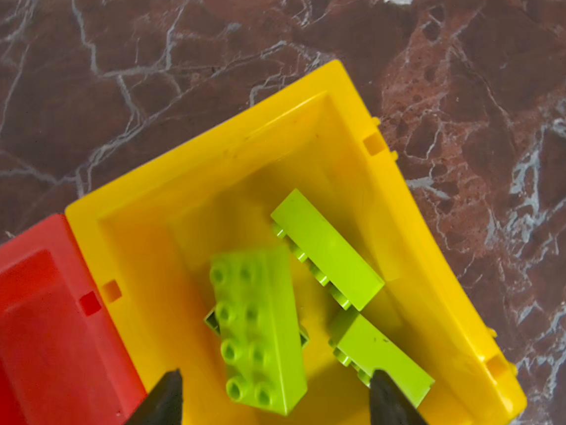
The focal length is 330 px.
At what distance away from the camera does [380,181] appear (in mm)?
129

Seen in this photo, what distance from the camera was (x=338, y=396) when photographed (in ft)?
0.652

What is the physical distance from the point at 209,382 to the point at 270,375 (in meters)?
0.029

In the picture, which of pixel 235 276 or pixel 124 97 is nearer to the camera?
pixel 235 276

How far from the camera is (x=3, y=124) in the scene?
0.203 m

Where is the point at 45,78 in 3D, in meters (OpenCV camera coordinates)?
(-0.150, -0.080, 0.205)

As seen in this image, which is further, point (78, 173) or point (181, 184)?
point (78, 173)

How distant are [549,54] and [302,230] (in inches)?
7.55

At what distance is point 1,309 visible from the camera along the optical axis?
188mm

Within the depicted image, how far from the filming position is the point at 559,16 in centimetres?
21.1

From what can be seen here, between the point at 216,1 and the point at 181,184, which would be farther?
the point at 216,1

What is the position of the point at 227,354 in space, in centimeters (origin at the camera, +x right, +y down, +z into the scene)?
(-2.6, 6.2, 15.8)

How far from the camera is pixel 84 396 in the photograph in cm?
19.7

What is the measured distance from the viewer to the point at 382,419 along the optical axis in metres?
0.084

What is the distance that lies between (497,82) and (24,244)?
0.262 metres

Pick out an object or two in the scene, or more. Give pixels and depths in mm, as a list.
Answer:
- lime green lego (260, 327): 155 mm

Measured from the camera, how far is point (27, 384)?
0.196 meters

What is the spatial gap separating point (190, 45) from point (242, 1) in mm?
43
